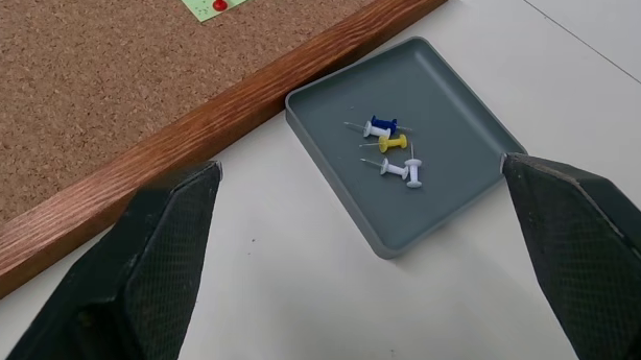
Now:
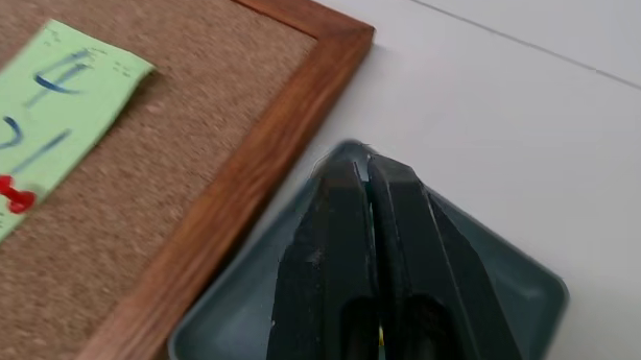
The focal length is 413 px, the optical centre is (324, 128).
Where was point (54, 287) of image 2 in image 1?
[229, 51]
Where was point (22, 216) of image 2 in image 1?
[218, 12]
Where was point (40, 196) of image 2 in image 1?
[230, 6]
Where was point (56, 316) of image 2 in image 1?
[228, 64]
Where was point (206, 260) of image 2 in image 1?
[316, 65]
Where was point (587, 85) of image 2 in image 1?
[601, 67]
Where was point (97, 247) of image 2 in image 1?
[255, 40]
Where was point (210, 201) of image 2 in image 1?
[325, 38]
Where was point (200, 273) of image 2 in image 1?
[311, 70]
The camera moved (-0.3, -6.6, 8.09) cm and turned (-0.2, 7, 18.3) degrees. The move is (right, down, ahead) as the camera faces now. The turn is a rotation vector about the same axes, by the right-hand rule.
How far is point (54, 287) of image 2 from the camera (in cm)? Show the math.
Match in image 1: (229, 51)
Lens distortion: small
With the camera's turn undone = (229, 51) rotated by (0.2, -7, -18.3) degrees = (154, 90)
Disparity in y = 90 − 287 = -197 px
Pixels from centre = 90 − 128 = -38 px
Depth = (focal length × move down − pixels from centre × move ahead) ÷ disparity = (413 × (-6.6) − (-38) × 8.09) ÷ (-197) = (-2725.8 − (-307.42)) ÷ (-197) = -2418.38 ÷ (-197) = 12.3 cm
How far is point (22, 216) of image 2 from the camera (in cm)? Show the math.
Match in image 1: (218, 12)
Lens distortion: small
With the camera's turn undone = (218, 12) rotated by (0.2, -7, -18.3) degrees = (129, 54)
Disparity in y = 54 − 216 = -162 px
Pixels from centre = 54 − 128 = -74 px
Depth = (focal length × move down − pixels from centre × move ahead) ÷ disparity = (413 × (-6.6) − (-74) × 8.09) ÷ (-162) = (-2725.8 − (-598.66)) ÷ (-162) = -2127.14 ÷ (-162) = 13.1 cm
